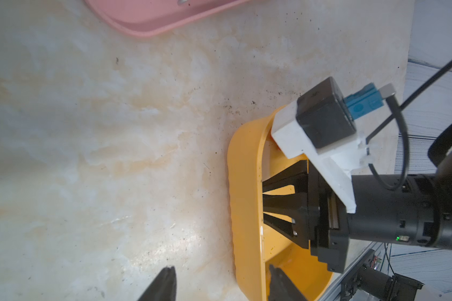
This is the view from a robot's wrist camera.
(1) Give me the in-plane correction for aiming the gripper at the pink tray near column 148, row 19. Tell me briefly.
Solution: The move is 5.3 centimeters to the left and 12.2 centimeters up.
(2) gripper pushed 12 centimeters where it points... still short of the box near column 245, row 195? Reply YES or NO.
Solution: NO.
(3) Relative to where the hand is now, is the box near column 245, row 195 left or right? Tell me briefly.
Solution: Right!
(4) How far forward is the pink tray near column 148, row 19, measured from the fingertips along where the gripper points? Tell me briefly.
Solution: That'd be 11.6 centimeters.
